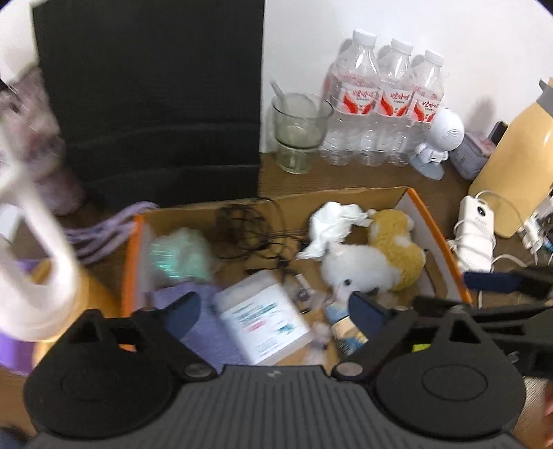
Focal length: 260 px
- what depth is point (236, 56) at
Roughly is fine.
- About 20 centimetres.
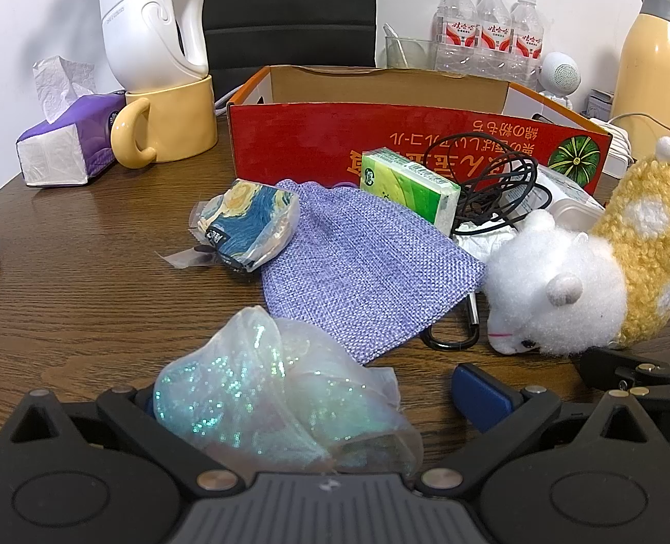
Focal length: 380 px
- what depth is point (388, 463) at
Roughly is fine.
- About 9 centimetres.
